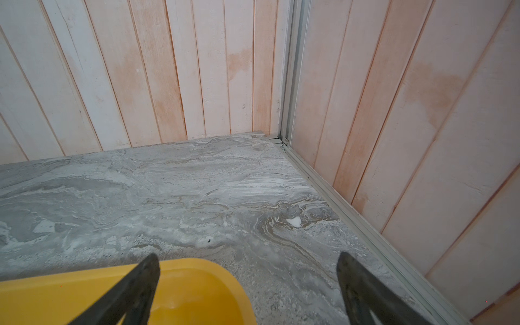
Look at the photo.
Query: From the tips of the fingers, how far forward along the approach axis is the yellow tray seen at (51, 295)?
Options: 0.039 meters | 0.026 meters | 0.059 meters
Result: 0.026 meters
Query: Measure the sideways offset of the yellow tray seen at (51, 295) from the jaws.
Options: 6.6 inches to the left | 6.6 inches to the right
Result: 6.6 inches to the left
